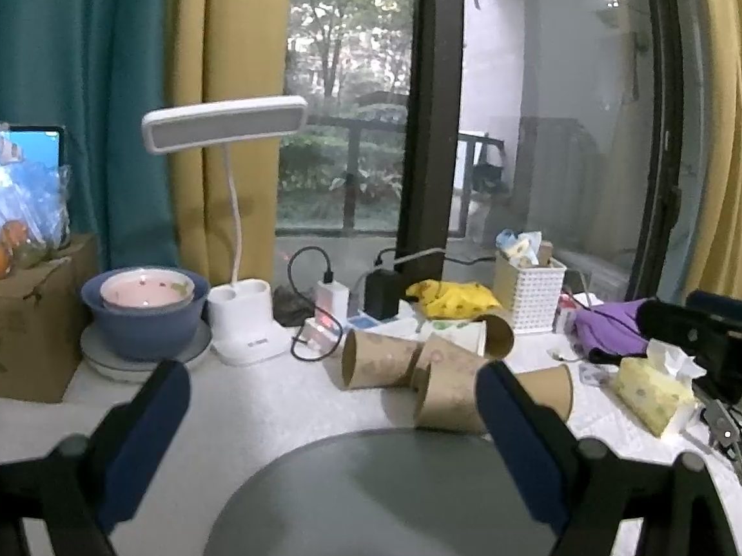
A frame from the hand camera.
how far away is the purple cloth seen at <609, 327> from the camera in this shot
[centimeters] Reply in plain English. Along the camera's viewing axis, the purple cloth seen at <609, 327> is 52.8 centimeters out.
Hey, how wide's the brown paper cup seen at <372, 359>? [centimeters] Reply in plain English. The estimated width of the brown paper cup seen at <372, 359> is 6.1 centimeters.
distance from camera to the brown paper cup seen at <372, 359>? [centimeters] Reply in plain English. From the viewpoint of this photo, the brown paper cup seen at <372, 359> is 42.7 centimeters away.
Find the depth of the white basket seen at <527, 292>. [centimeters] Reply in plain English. The white basket seen at <527, 292> is at a depth of 57.0 centimeters.
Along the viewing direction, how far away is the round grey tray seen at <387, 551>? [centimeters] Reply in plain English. Relative to the camera, the round grey tray seen at <387, 551> sits at a depth of 23.2 centimeters.
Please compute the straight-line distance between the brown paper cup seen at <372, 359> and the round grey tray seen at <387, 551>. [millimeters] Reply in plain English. A string stretched from the brown paper cup seen at <372, 359> to the round grey tray seen at <387, 551> would measure 222 millimeters.
